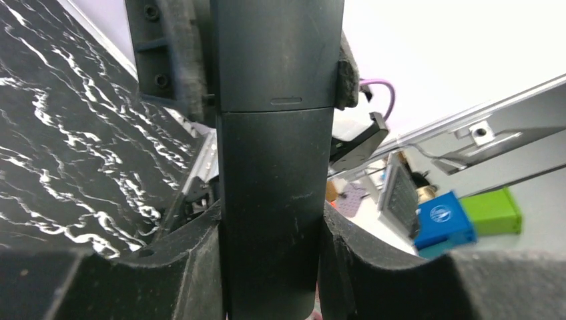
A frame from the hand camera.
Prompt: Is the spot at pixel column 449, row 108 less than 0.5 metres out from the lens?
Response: Nope.

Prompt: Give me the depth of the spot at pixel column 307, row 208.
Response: I'd say 108 millimetres.

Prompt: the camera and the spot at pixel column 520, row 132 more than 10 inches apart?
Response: Yep.

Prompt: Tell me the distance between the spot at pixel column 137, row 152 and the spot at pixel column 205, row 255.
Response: About 569 millimetres, straight-line.

